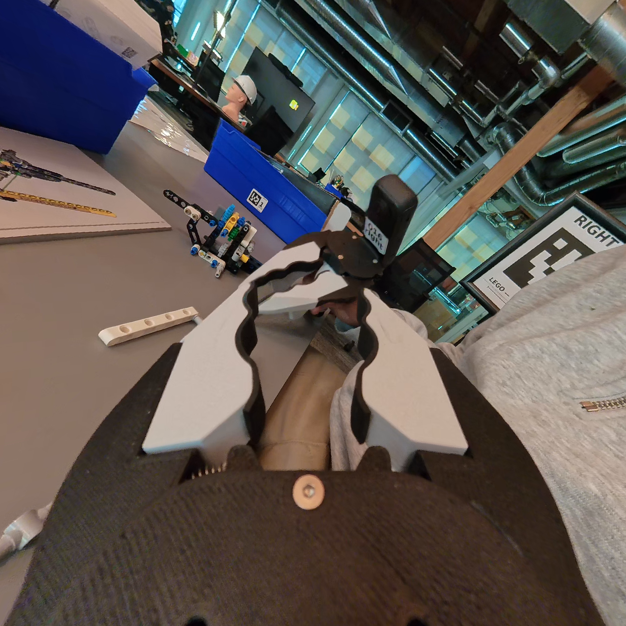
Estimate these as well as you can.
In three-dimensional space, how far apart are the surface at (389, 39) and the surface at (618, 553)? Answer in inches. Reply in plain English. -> The vector from the surface at (389, 39) to the surface at (618, 553) has a length of 217.9 in.
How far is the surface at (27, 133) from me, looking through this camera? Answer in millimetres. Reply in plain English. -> The distance between the lens and the surface at (27, 133) is 237 mm.
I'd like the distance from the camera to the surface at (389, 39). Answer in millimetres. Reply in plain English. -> Along the camera's viewing axis, the surface at (389, 39) is 3776 mm out.
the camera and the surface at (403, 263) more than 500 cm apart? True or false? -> False.
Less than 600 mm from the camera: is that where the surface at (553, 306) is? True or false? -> True.
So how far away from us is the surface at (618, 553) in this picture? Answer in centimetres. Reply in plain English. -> The surface at (618, 553) appears at a camera distance of 11.8 cm.
